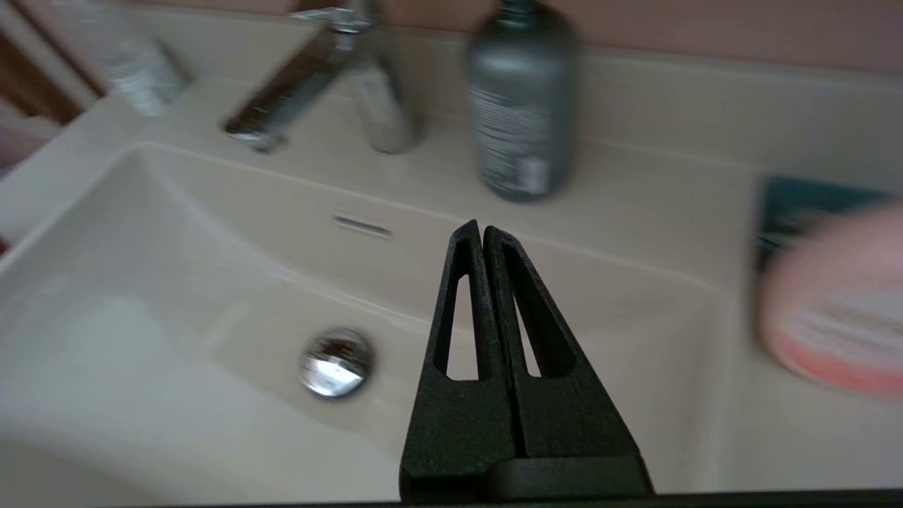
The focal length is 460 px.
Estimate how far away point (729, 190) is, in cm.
32.5
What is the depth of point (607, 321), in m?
0.341
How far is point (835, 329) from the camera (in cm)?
25.3
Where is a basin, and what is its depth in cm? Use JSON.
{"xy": [211, 258], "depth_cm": 51.6}
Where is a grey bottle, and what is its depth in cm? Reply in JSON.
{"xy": [522, 48], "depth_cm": 26.1}
